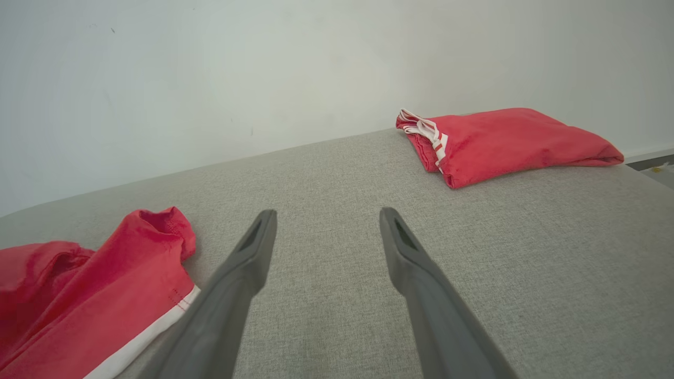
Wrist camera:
> Say whether pixel [220, 199] is located less than 26 inches from the camera that shot this.
yep
> Pixel [576, 76] vs pixel [345, 346]: how much deeper into the scene is the first?
15.4 inches.
> how much behind pixel [203, 323] is pixel [116, 156]
My estimate is 20.4 inches.
